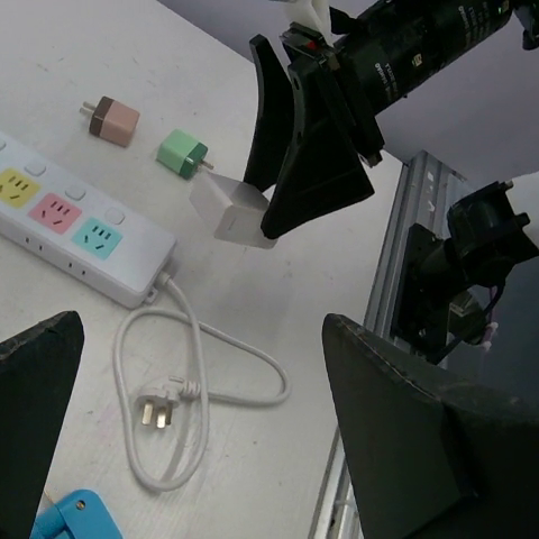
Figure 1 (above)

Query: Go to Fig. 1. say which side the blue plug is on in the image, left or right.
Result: left
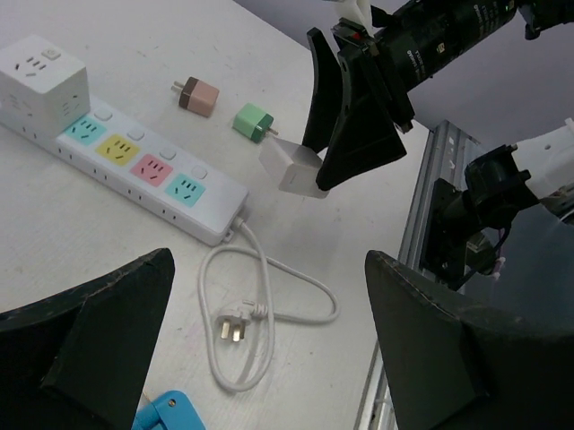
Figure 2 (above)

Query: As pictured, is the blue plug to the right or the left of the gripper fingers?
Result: left
